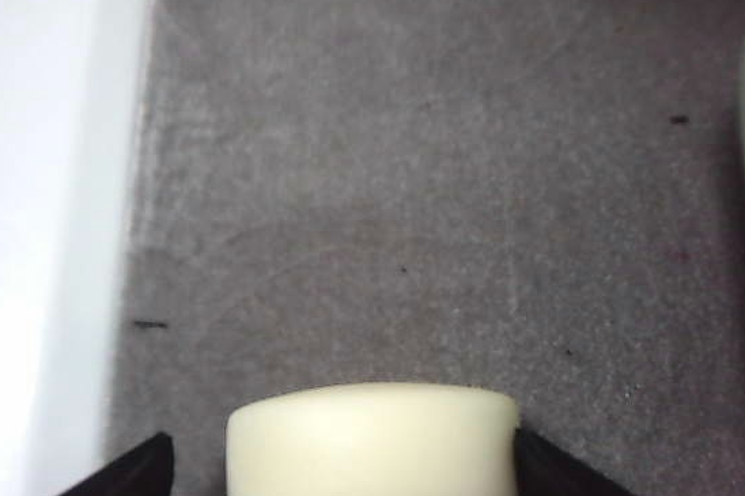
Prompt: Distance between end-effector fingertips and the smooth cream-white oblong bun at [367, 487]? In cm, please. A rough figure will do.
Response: 2 cm.

